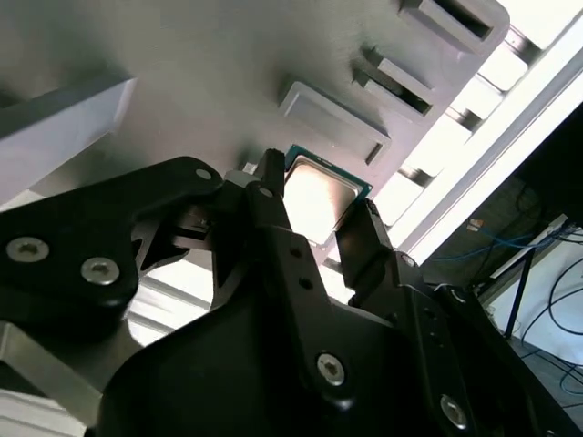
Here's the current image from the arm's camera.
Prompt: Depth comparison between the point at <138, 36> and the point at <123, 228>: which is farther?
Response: The point at <138, 36>

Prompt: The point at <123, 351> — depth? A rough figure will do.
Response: 6 cm

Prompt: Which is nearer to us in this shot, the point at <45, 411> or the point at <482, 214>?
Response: The point at <45, 411>

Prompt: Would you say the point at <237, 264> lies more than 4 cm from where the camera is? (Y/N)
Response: Y

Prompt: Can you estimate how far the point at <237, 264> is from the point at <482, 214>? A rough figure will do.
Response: 129 cm

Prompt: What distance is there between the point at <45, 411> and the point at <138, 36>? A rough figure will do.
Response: 36 cm

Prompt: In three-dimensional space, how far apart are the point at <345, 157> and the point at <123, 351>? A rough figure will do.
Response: 15 cm

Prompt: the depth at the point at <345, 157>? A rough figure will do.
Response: 19 cm

